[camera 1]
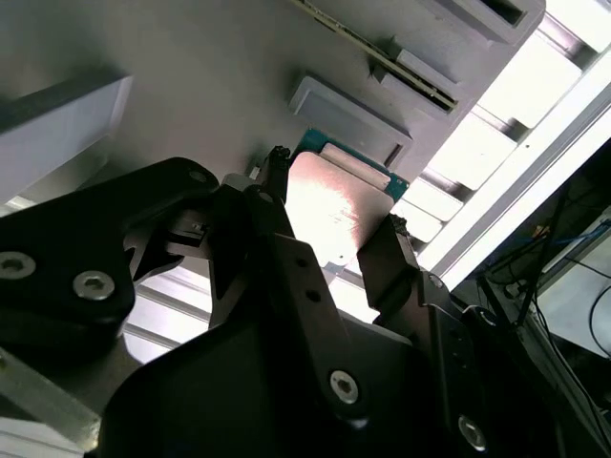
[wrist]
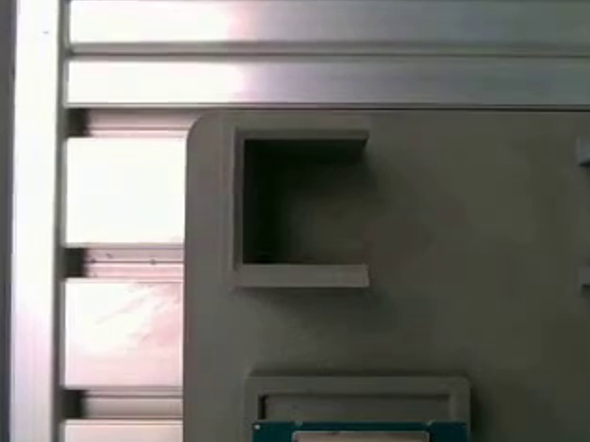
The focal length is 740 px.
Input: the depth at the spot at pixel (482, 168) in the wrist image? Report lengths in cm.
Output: 20.3
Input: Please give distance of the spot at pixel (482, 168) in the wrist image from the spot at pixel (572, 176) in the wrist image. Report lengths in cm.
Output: 2.5
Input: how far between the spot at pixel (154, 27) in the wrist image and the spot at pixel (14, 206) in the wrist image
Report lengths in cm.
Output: 6.5
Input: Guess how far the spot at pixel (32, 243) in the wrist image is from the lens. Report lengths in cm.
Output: 21.1
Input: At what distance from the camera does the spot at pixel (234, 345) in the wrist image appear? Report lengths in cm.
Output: 20.1
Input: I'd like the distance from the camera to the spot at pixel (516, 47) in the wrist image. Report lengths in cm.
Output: 21.1
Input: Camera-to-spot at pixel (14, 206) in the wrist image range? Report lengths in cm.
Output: 21.2
